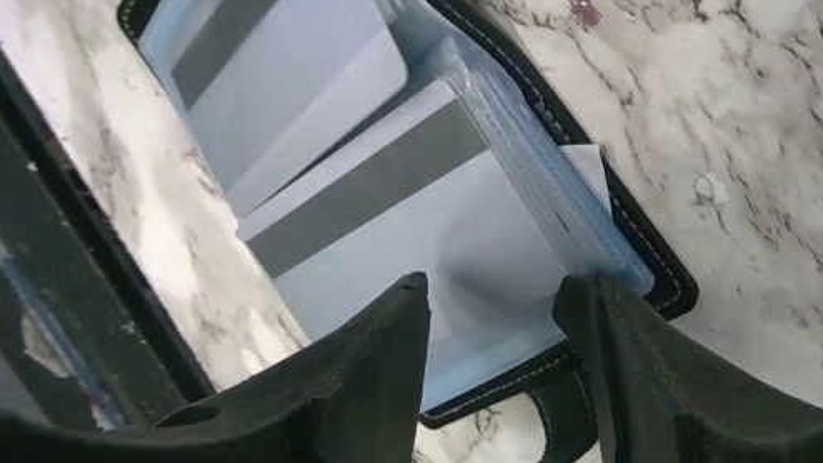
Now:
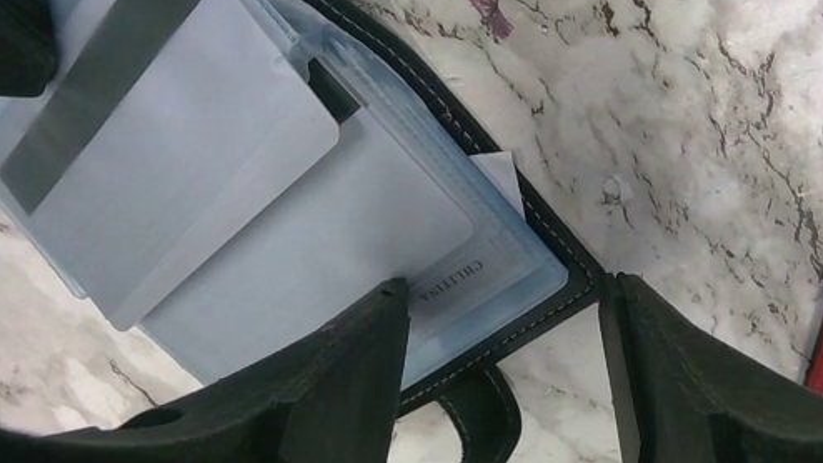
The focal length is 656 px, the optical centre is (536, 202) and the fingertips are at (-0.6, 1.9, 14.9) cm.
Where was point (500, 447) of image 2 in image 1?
[574, 447]
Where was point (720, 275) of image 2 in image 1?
out of view
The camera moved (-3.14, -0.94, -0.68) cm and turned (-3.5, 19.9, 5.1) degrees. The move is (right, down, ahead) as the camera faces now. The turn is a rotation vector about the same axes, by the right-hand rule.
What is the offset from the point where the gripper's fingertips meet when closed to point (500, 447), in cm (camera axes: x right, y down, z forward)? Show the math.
Match in image 1: (574, 447)
Lens distortion: small
With the camera's turn undone = (574, 447) rotated by (3.5, -19.9, -5.1) degrees = (363, 416)
Parallax in x = 363 - 500 = -137 px
Pixels from centre = 363 - 536 = -173 px
Depth = (focal length * move right - pixels from centre * move ahead) / parallax = (656 * (-3.14) - (-173) * (-0.68)) / (-137) = (-2059.84 - 117.64) / (-137) = -2177.48 / (-137) = 15.9 cm
Right of the camera = (x - centre x) * depth / focal length = (500 - 536) * 15.9 / 656 = -0.9 cm
Down from the camera = (y - centre y) * depth / focal length = (447 - 202) * 15.9 / 656 = 5.9 cm
Offset = (right, down, depth) - fingertips = (-0.9, 5.9, 15.9) - (-0.6, 1.9, 14.9) = (-0.3, 4.0, 1.0) cm
If I closed now, would that point be between the fingertips? no
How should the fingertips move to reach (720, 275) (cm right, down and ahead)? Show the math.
Match in image 1: out of view, so can't triangulate
Depth: about 15.6 cm
Right of the camera = (x - centre x) * depth / focal length = (720 - 536) * 15.6 / 656 = 4.4 cm
Down from the camera = (y - centre y) * depth / focal length = (275 - 202) * 15.6 / 656 = 1.7 cm
Offset = (right, down, depth) - fingertips = (4.4, 1.7, 15.6) - (-0.6, 1.9, 14.9) = (5.0, -0.2, 0.7) cm
If I closed now, would that point be between the fingertips? maybe
